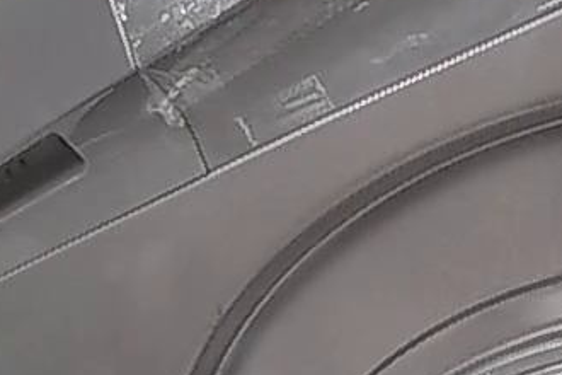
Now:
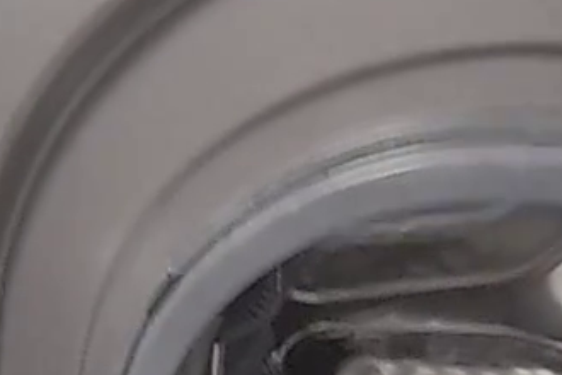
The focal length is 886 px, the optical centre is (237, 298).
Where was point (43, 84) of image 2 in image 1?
[246, 275]
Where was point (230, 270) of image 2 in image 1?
out of view
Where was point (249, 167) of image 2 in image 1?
[458, 354]
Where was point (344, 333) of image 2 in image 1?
out of view
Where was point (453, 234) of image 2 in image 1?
out of view
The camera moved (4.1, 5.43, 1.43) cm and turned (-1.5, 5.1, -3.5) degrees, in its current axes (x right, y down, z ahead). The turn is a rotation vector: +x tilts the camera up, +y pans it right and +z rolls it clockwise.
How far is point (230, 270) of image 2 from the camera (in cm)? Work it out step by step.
Same point in image 1: out of view, so can't triangulate
Estimated depth ≈ 28.1 cm
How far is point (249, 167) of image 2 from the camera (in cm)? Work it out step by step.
Same point in image 1: (458, 354)
Lens distortion: small
Without the rotation = (458, 354) rotated by (1.5, -5.1, 3.5) degrees = (373, 341)
Disparity in y = 341 - 167 = 174 px
Pixels from centre = 341 - 298 = 43 px
Depth = (focal length · move down - pixels from centre · move ahead) / disparity = (886 · 5.43 - 43 · 1.43) / 174 = (4810.98 - 61.49) / 174 = 4749.49 / 174 = 27.3 cm
